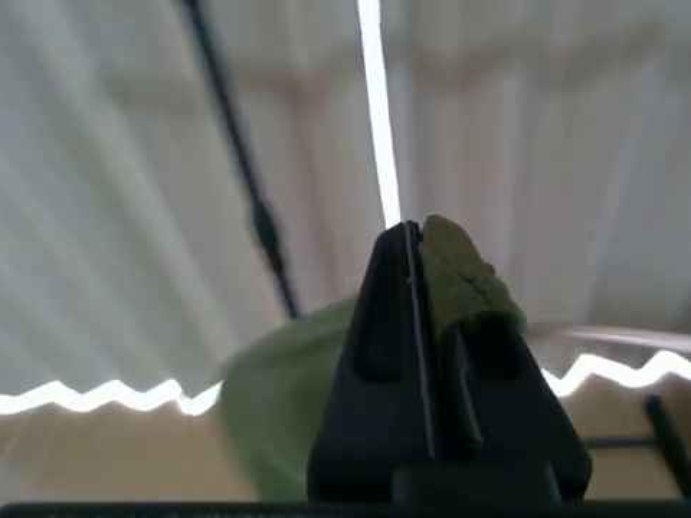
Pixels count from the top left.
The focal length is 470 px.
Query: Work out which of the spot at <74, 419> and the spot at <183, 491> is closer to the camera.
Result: spot at <183, 491>
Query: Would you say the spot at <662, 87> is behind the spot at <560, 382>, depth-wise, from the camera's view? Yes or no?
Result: No
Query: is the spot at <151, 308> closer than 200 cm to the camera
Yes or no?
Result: Yes
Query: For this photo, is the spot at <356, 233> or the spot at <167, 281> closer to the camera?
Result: spot at <356, 233>
